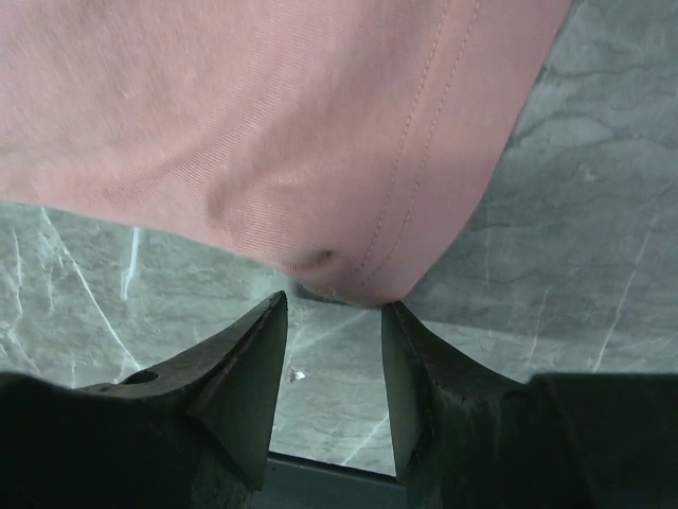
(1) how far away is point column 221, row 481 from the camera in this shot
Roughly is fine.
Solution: 3 in.
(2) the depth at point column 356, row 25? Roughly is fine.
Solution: 4 in.
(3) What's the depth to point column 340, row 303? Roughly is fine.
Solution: 6 in.
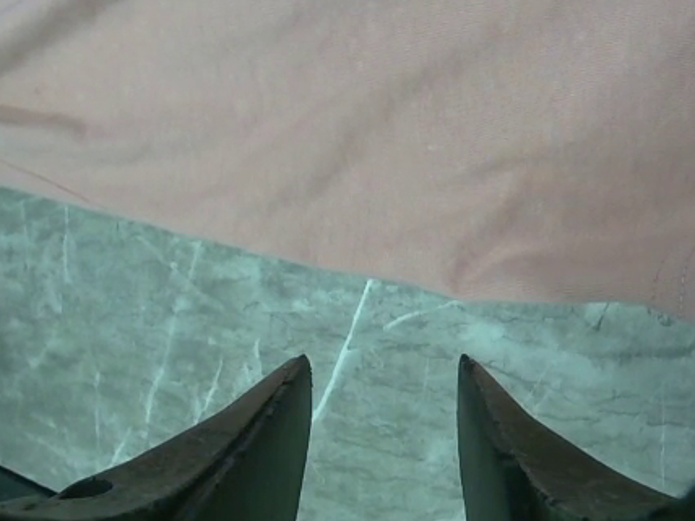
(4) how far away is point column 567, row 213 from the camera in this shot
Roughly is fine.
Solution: 8 in.
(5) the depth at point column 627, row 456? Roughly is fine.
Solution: 8 in.
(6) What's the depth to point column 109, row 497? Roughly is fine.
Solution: 3 in.
